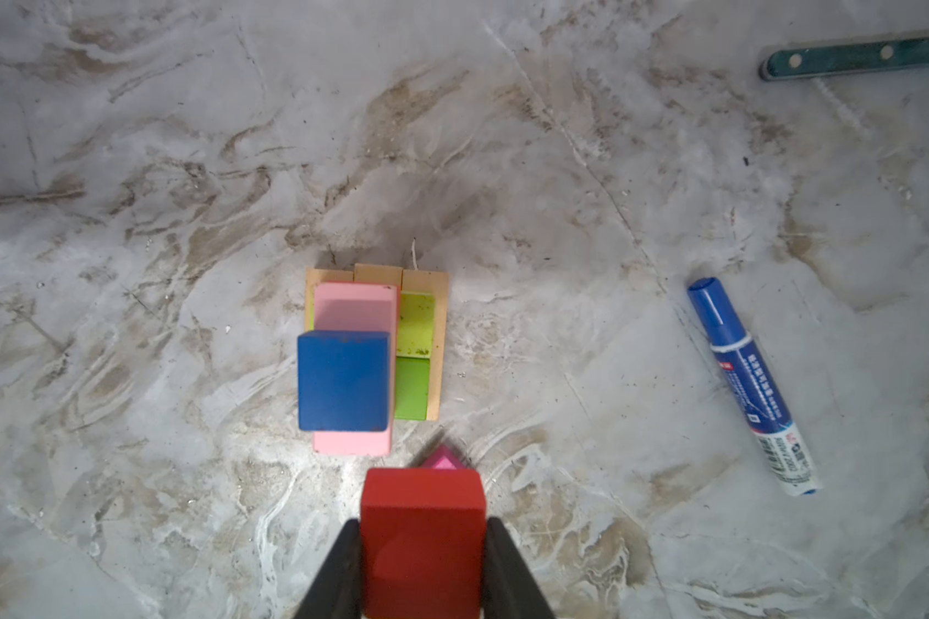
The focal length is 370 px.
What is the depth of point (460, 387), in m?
0.215
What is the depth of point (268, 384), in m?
0.213
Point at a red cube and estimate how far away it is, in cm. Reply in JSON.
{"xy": [422, 551], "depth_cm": 8.6}
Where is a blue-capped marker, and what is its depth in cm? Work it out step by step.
Location: (749, 382)
Endpoints: (700, 279), (806, 494)
Apparent span = √((806 - 700)² + (494 - 279)²) = 240 px
True span ≈ 12.8 cm
Distance = focal length × true span / apparent span = 370 × 12.8 / 240 = 19.7 cm
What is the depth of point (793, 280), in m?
0.211
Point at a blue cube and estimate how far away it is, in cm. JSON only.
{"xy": [346, 380], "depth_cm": 12.1}
